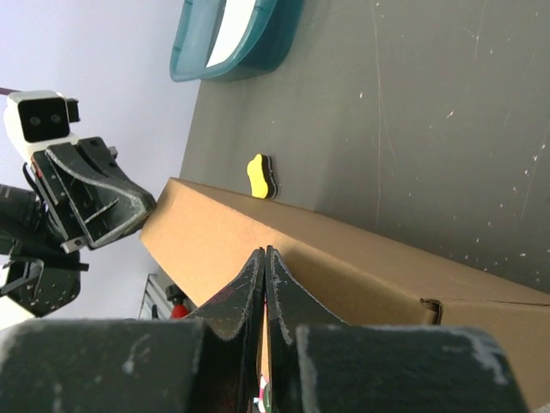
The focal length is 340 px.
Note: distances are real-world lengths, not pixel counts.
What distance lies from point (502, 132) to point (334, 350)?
288 mm

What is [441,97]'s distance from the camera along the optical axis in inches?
11.81

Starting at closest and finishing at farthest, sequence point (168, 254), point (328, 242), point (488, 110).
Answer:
point (328, 242) → point (168, 254) → point (488, 110)

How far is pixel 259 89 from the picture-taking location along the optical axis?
1.857ft

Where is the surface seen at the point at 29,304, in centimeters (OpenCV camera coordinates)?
(-27.9, 10.8, 37.9)

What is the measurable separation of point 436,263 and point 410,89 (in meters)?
0.196

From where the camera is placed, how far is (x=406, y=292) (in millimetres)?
102

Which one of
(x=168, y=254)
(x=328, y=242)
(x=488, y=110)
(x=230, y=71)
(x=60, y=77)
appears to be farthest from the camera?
(x=60, y=77)

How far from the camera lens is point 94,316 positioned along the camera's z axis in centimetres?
80.9

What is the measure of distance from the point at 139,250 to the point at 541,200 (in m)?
0.810

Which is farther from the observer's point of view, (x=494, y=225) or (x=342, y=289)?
(x=494, y=225)

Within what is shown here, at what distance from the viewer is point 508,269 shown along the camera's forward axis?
237 millimetres

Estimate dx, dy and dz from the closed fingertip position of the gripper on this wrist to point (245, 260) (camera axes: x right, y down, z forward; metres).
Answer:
(-0.011, 0.005, 0.021)

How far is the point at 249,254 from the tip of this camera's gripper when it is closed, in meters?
0.022

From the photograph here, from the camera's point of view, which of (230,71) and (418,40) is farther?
(230,71)

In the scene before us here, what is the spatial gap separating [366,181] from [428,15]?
170 mm

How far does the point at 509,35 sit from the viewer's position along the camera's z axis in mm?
262

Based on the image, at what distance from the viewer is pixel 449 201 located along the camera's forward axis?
0.914 ft

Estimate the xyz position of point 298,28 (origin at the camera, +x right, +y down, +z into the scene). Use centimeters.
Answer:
(3.6, -27.0, 50.1)

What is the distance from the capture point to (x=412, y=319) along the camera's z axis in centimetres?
9.8

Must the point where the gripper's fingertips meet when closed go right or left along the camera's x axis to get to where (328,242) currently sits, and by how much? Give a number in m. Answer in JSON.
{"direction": "right", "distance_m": 0.030}

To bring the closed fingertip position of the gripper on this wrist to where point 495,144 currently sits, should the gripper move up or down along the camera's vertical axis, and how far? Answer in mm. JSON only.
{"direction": "up", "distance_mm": 71}

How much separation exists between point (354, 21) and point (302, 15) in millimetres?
123

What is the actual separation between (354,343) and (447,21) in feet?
1.196

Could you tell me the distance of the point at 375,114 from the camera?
35.7 cm

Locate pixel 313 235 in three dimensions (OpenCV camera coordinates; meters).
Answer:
(0.020, 0.013, 0.175)

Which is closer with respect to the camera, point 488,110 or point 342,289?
point 342,289
